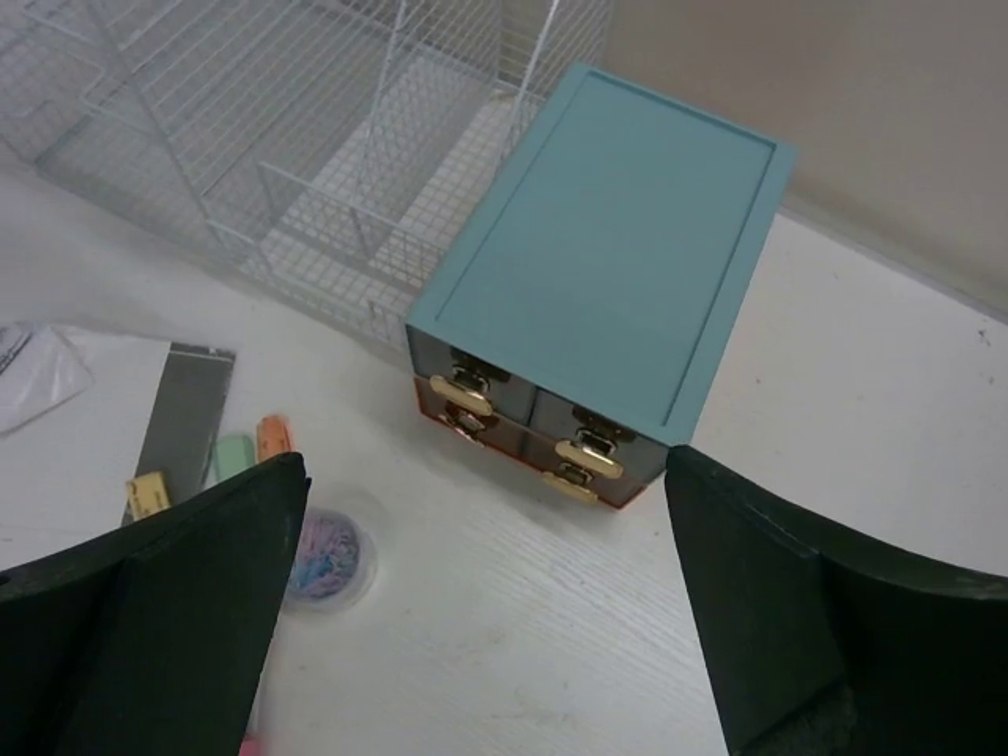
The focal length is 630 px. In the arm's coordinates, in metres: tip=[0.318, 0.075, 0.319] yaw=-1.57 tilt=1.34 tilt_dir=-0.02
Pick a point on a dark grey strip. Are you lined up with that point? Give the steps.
Dark grey strip: at (181, 416)
Spot straight below the gripper: (468, 612)
Gap right in the picture ~ -0.215 m
Gap up in the picture ~ 0.136 m
Picture right, in the arm's axes = (cos(yaw), sin(yaw)) = (cos(-1.57), sin(-1.57)) = (0.001, -1.000)
Picture up, in the arm's axes = (-sin(yaw), cos(yaw)) = (1.000, 0.001)
Move = gap right * picture right + gap up * picture up = -0.215 * (0.001, -1.000) + 0.136 * (1.000, 0.001) = (0.136, 0.215) m
Goal = tip + move = (0.318, 0.075) + (0.136, 0.215) = (0.454, 0.290) m
Length of the move = sqrt(0.136**2 + 0.215**2) = 0.254 m
Lined up (within 0.02 m)? 0.254 >= 0.02, so no
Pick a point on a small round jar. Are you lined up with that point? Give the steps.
Small round jar: at (328, 558)
Spot straight below the gripper: (468, 612)
Gap right in the picture ~ -0.087 m
Gap up in the picture ~ 0.027 m
Picture right, in the arm's axes = (cos(yaw), sin(yaw)) = (cos(-1.57), sin(-1.57)) = (0.001, -1.000)
Picture up, in the arm's axes = (-sin(yaw), cos(yaw)) = (1.000, 0.001)
Move = gap right * picture right + gap up * picture up = -0.087 * (0.001, -1.000) + 0.027 * (1.000, 0.001) = (0.027, 0.087) m
Goal = tip + move = (0.318, 0.075) + (0.027, 0.087) = (0.345, 0.162) m
Length of the move = sqrt(0.027**2 + 0.087**2) = 0.091 m
Lined up (within 0.02 m)? 0.091 >= 0.02, so no
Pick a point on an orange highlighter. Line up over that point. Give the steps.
Orange highlighter: at (276, 433)
Spot straight below the gripper: (468, 612)
Gap right in the picture ~ -0.141 m
Gap up in the picture ~ 0.120 m
Picture right, in the arm's axes = (cos(yaw), sin(yaw)) = (cos(-1.57), sin(-1.57)) = (0.001, -1.000)
Picture up, in the arm's axes = (-sin(yaw), cos(yaw)) = (1.000, 0.001)
Move = gap right * picture right + gap up * picture up = -0.141 * (0.001, -1.000) + 0.120 * (1.000, 0.001) = (0.120, 0.141) m
Goal = tip + move = (0.318, 0.075) + (0.120, 0.141) = (0.438, 0.216) m
Length of the move = sqrt(0.120**2 + 0.141**2) = 0.185 m
Lined up to begin with (within 0.02 m)? 0.185 >= 0.02, so no
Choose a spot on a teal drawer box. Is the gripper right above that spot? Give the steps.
Teal drawer box: at (607, 237)
Spot straight below the gripper: (468, 612)
Gap right in the picture ~ 0.076 m
Gap up in the picture ~ 0.192 m
Picture right, in the arm's axes = (cos(yaw), sin(yaw)) = (cos(-1.57), sin(-1.57)) = (0.001, -1.000)
Picture up, in the arm's axes = (-sin(yaw), cos(yaw)) = (1.000, 0.001)
Move = gap right * picture right + gap up * picture up = 0.076 * (0.001, -1.000) + 0.192 * (1.000, 0.001) = (0.192, -0.076) m
Goal = tip + move = (0.318, 0.075) + (0.192, -0.076) = (0.510, -0.001) m
Length of the move = sqrt(0.192**2 + (-0.076)**2) = 0.206 m
Lined up (within 0.02 m)? 0.206 >= 0.02, so no
